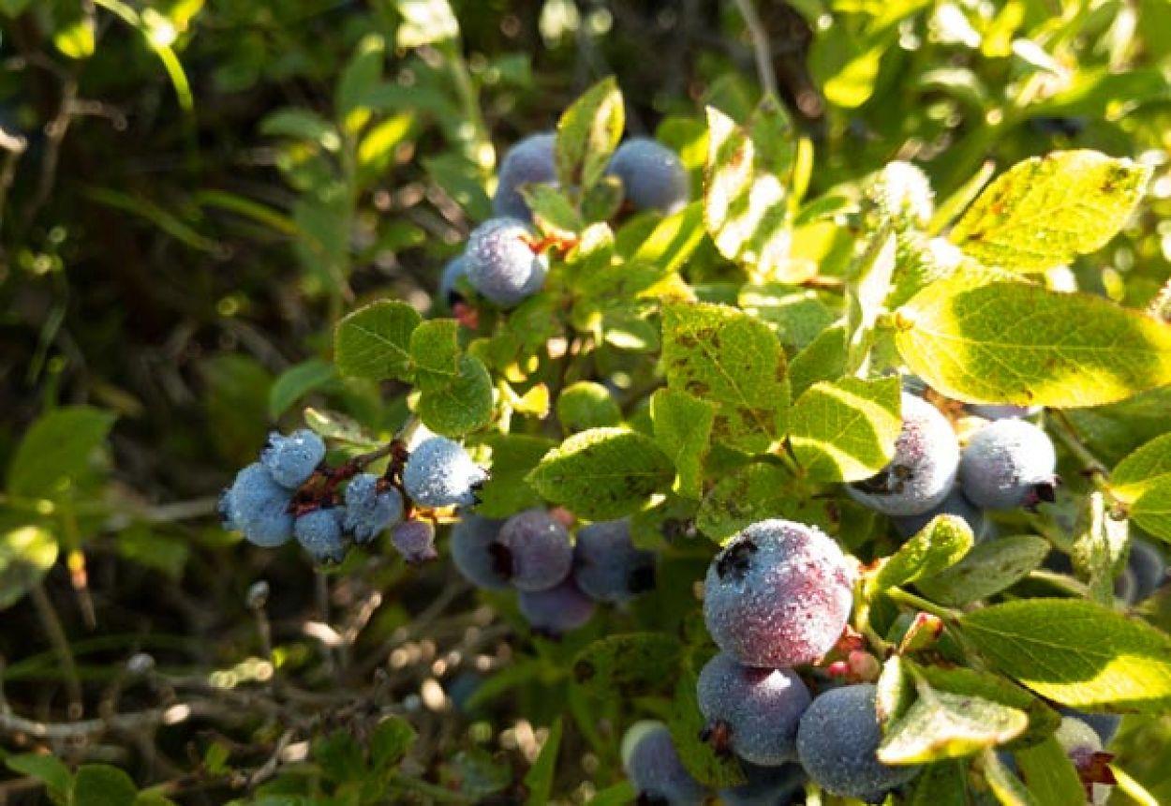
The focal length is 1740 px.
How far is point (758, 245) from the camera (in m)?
0.151
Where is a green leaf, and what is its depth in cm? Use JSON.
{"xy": [1052, 210], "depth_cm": 14.0}
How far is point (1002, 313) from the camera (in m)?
0.129
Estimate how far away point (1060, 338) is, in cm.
12.7
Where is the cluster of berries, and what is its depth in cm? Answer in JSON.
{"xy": [355, 505], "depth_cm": 13.5}
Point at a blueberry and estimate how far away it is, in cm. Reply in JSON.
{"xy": [778, 595], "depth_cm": 12.3}
